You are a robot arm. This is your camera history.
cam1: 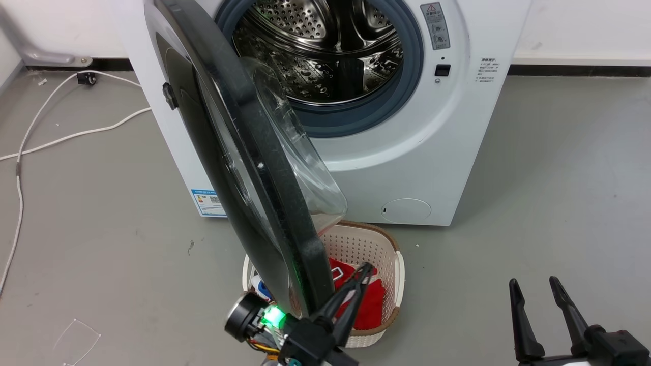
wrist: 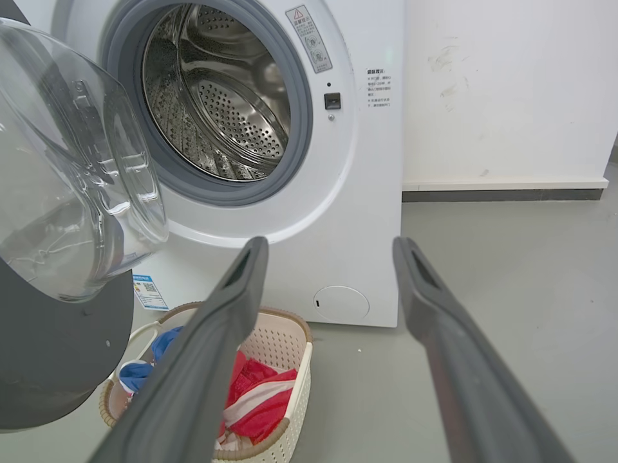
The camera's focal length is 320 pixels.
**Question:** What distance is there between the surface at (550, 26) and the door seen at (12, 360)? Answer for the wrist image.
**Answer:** Approximately 1.171 m.

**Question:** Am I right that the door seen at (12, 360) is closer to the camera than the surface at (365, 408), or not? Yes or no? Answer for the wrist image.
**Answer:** Yes.

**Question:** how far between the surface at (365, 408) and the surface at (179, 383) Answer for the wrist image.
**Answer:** Approximately 0.588 m.

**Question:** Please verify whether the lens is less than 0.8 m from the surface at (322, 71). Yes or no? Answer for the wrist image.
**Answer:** Yes.

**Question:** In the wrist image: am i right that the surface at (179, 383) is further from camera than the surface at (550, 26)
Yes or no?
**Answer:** No.

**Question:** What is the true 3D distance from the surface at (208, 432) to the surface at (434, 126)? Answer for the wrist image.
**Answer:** Approximately 1.068 m.

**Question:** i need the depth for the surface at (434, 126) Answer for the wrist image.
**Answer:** Approximately 0.978 m.

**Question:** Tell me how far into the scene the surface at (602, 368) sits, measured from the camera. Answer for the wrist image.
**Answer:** Approximately 0.545 m.

